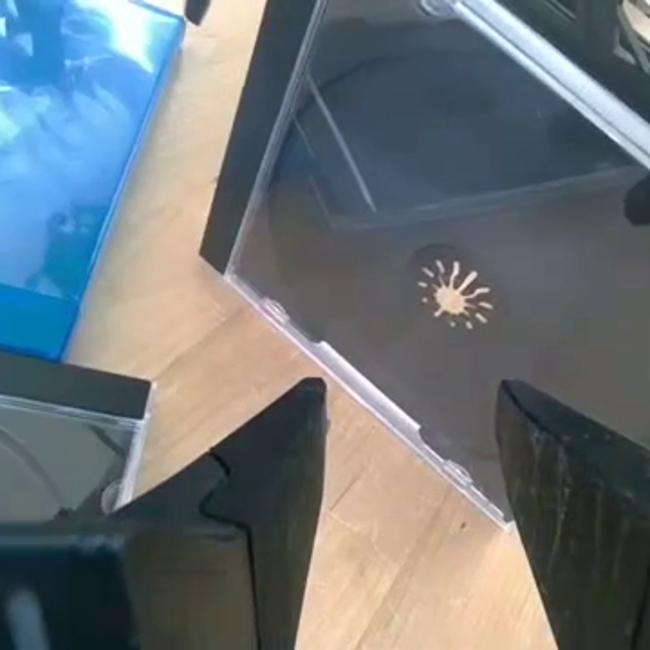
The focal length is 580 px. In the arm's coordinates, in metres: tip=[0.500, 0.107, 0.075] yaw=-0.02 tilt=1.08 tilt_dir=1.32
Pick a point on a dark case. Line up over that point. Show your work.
Dark case: pixel (538, 307)
Going straight down, the gripper lands at: (295, 537)
Error right in the image ~ 0.033 m
Error up in the image ~ 0.036 m
Image right, in the arm's axes = (cos(yaw), sin(yaw)) = (cos(-0.02), sin(-0.02)) = (1.000, -0.020)
Image up, in the arm's axes = (-sin(yaw), cos(yaw)) = (0.020, 1.000)
Move = error right * image right + error up * image up = 0.033 * (1.000, -0.020) + 0.036 * (0.020, 1.000) = (0.034, 0.035) m
New position = tip + move = (0.500, 0.107) + (0.034, 0.035) = (0.534, 0.142) m
Length of the move = sqrt(0.034**2 + 0.035**2) = 0.049 m
Lined up before the move (within 0.02 m)? 0.049 >= 0.02, so no
